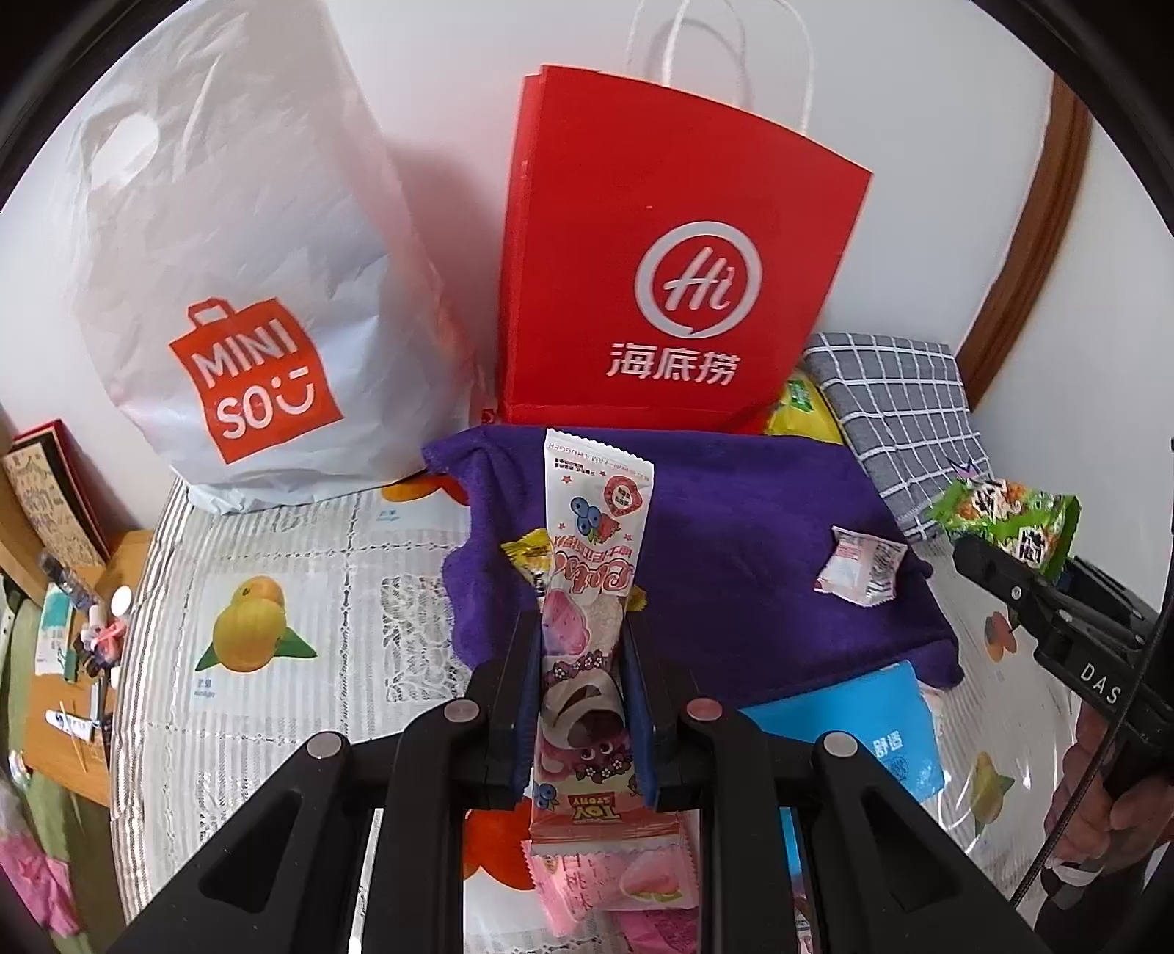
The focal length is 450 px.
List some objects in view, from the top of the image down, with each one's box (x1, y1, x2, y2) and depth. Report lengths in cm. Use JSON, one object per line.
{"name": "red paper bag", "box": [499, 66, 870, 433], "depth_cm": 23.0}
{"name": "red paper bag", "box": [170, 299, 343, 464], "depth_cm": 19.7}
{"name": "gray checkered cloth", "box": [803, 332, 990, 541], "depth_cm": 40.8}
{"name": "yellow snack package", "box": [764, 368, 844, 445], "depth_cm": 37.4}
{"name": "purple cloth", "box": [423, 425, 963, 707], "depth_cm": 31.7}
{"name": "pink candy wrapper", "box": [814, 527, 908, 607], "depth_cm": 28.6}
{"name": "yellow snack package", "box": [500, 527, 647, 611], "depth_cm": 24.2}
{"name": "blue package", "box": [743, 661, 944, 875], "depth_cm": 18.0}

